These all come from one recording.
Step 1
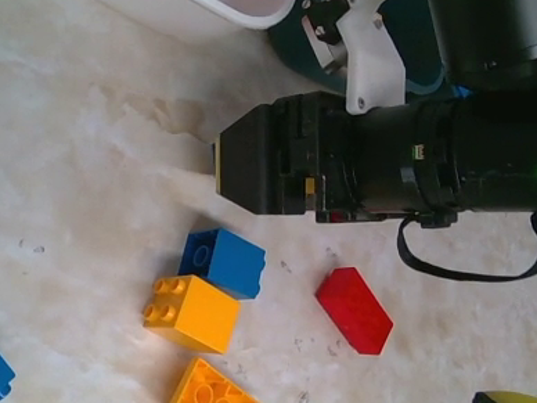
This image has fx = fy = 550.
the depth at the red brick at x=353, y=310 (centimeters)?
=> 40.4
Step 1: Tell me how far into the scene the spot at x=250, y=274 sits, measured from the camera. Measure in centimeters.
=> 32.7
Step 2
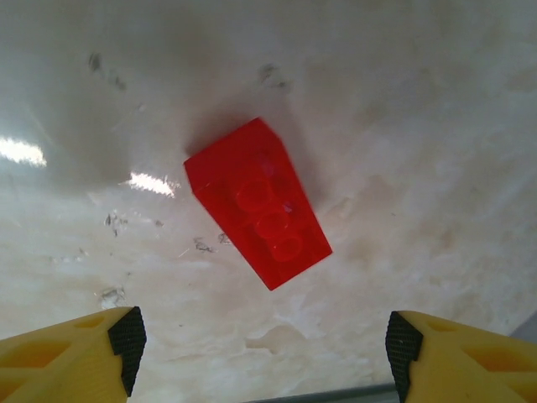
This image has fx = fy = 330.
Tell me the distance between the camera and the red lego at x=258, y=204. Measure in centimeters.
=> 11.3
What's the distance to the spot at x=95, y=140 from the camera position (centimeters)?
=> 10.4
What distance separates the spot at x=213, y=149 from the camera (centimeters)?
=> 11.1
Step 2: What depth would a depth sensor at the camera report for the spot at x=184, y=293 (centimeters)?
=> 15.7
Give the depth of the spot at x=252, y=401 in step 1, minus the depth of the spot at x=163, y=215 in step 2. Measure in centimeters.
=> 19.4
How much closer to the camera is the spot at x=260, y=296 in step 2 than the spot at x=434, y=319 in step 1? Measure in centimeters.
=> 34.1
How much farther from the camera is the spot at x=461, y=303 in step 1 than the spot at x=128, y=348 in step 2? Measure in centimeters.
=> 47.6
